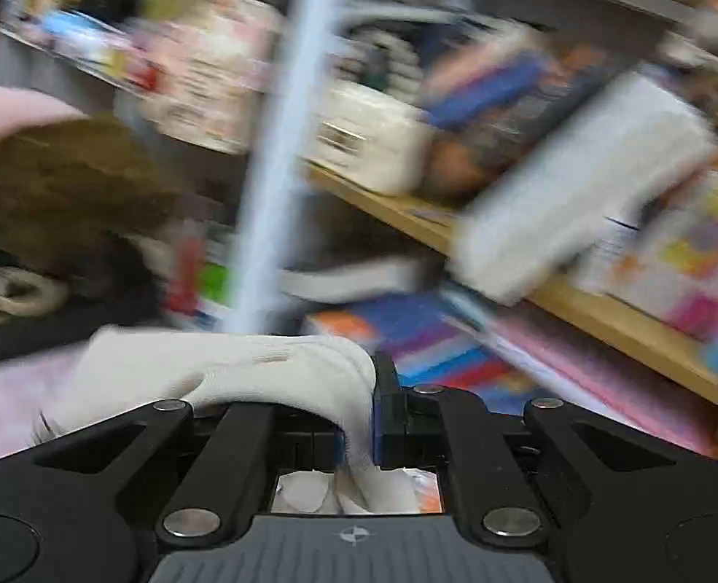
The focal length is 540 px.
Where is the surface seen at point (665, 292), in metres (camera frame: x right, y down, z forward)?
(0.269, 0.007, 0.426)

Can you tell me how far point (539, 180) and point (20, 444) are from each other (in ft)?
1.913

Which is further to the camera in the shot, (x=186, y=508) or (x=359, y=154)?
(x=359, y=154)

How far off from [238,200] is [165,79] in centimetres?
29.5

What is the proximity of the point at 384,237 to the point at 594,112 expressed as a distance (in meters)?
0.259

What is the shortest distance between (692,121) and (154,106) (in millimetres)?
575

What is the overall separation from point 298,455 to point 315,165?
468mm

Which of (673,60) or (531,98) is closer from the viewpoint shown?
(673,60)

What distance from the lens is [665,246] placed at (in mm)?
419

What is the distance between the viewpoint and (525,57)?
1.427 feet

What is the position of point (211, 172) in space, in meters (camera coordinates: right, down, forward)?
(-0.238, -0.190, 0.842)

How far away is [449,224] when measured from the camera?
48.7 cm

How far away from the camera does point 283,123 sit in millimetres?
521

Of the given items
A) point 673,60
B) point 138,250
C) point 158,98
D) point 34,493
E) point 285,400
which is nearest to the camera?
point 34,493

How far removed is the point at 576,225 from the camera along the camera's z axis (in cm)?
36.9

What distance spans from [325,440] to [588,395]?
357 mm

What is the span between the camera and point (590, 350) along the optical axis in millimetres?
442

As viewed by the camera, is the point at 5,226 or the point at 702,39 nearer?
the point at 702,39

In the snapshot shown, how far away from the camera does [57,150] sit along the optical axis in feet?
2.155

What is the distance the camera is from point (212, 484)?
6.6cm

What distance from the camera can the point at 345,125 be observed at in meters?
0.504

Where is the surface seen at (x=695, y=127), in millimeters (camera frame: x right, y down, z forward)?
(237, -108, 315)

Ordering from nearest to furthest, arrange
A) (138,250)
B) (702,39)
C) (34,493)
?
(34,493) → (702,39) → (138,250)
